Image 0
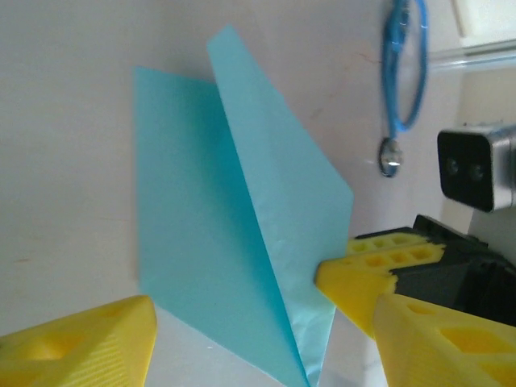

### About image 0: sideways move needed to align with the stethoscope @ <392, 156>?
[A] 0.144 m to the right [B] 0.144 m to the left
A

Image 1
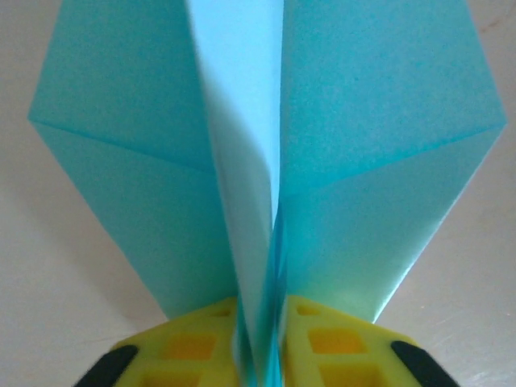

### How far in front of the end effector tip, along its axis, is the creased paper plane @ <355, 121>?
0.017 m.

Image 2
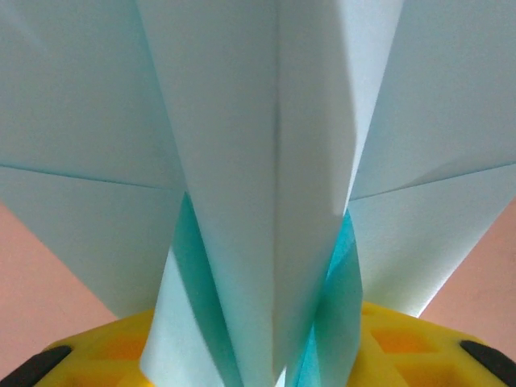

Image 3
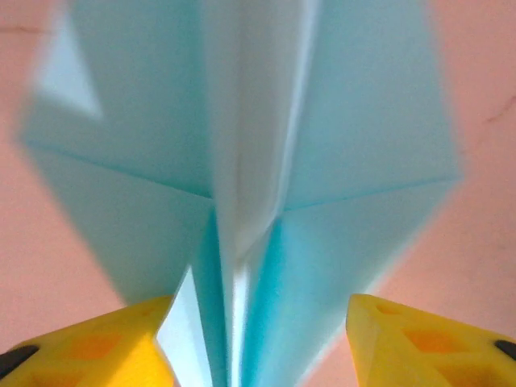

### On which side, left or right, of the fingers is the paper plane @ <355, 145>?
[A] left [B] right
B

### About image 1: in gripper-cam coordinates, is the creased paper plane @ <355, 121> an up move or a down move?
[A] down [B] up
B

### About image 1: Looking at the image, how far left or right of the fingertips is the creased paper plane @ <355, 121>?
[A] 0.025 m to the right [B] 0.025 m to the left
A

